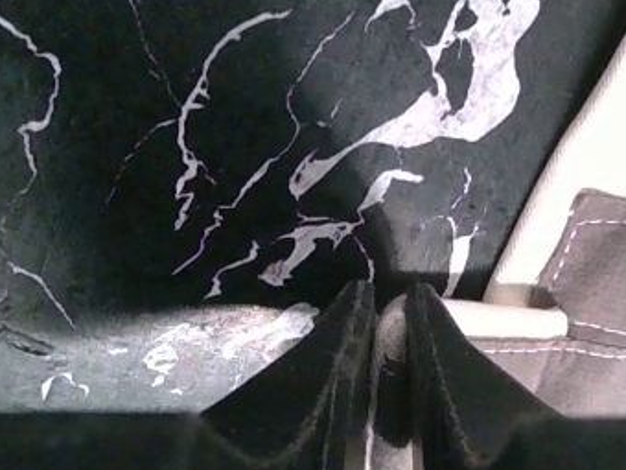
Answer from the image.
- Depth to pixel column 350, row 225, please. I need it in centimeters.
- About 14.0 cm.
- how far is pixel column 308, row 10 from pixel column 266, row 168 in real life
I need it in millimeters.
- Around 28 mm, point to point.
